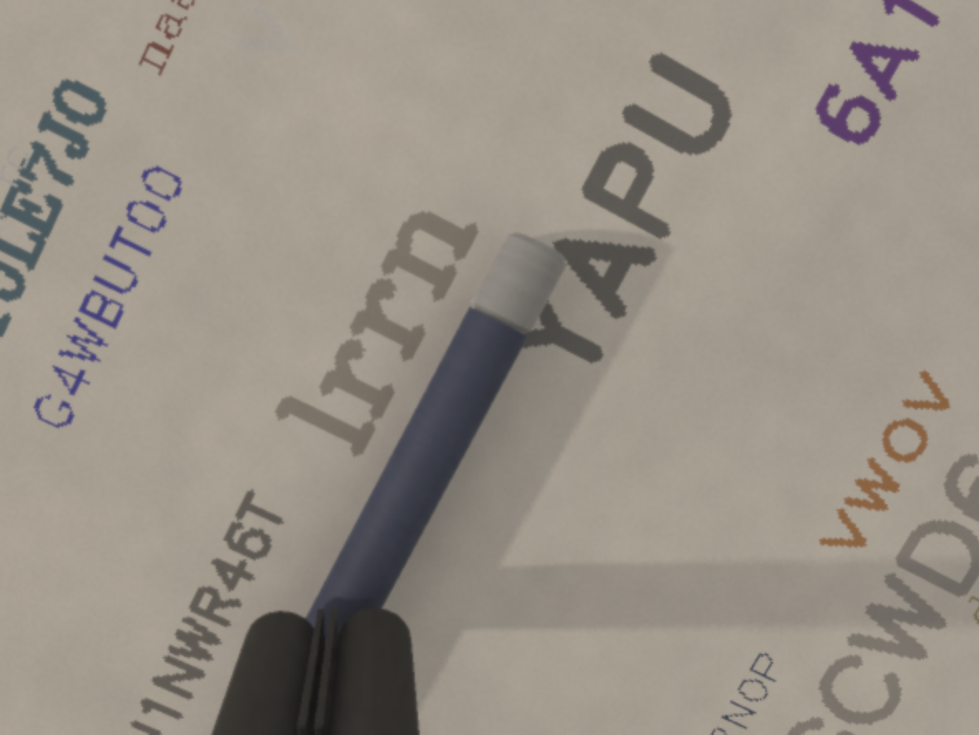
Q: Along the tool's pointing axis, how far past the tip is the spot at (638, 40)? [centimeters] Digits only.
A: 1.5
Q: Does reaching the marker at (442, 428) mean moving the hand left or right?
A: right
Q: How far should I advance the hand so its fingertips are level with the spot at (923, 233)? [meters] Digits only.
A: 0.018
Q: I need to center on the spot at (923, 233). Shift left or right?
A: right
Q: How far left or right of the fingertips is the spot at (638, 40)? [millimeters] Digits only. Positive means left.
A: -53
